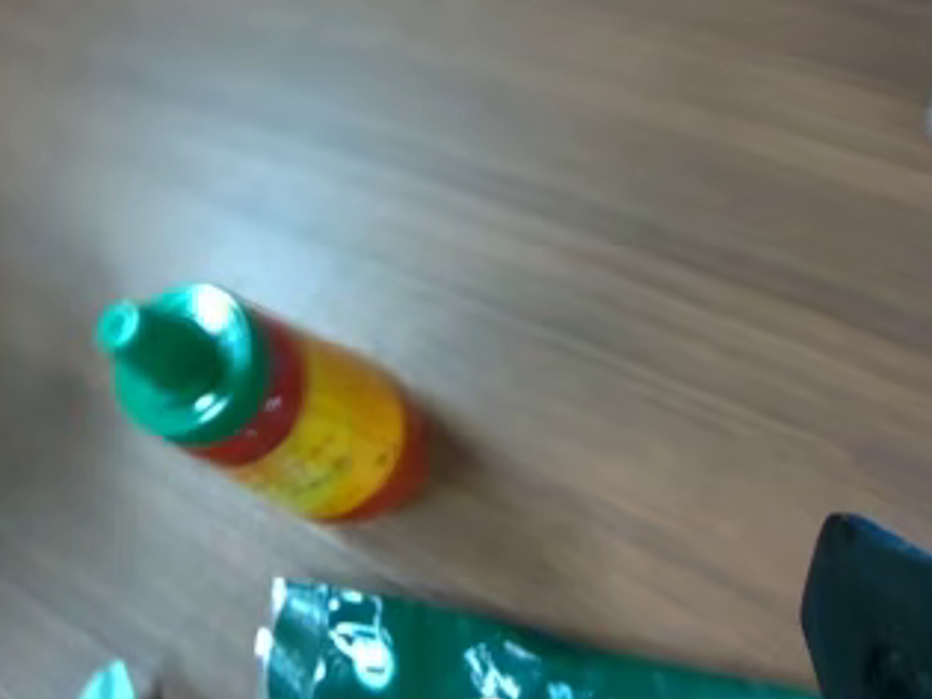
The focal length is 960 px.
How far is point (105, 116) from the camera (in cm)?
48.3
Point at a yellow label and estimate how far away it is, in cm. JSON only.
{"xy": [329, 466], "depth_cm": 29.0}
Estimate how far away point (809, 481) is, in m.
0.32
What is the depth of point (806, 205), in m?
0.36
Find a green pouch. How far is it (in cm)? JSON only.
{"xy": [394, 670], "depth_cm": 32.9}
